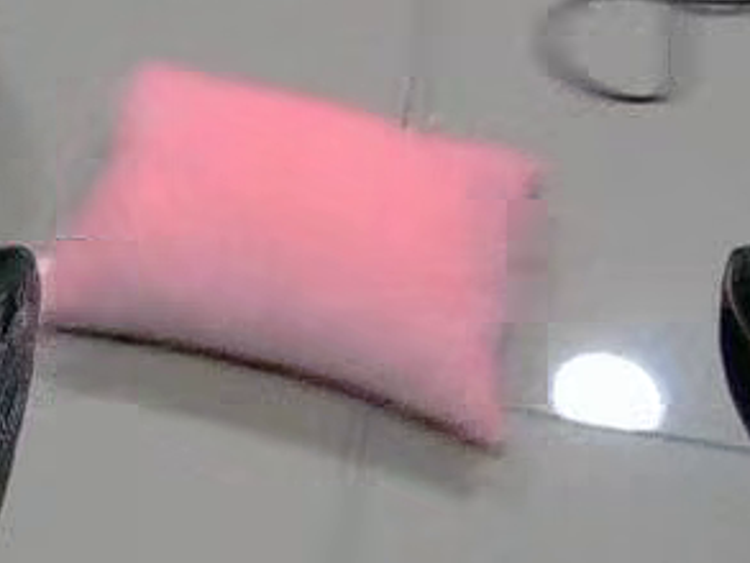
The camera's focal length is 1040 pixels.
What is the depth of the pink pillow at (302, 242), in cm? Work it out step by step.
Real size: about 33.1 cm
Endpoints: (96, 185), (508, 300)
Size in pixels = sqrt((508 - 96)^2 + (300 - 185)^2) = 428 px
Depth = focal length * real size / size in pixels = 1040 * 33.1 / 428 = 80.4 cm
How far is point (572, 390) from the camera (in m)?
0.810
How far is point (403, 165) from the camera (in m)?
0.827
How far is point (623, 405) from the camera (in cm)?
80.2
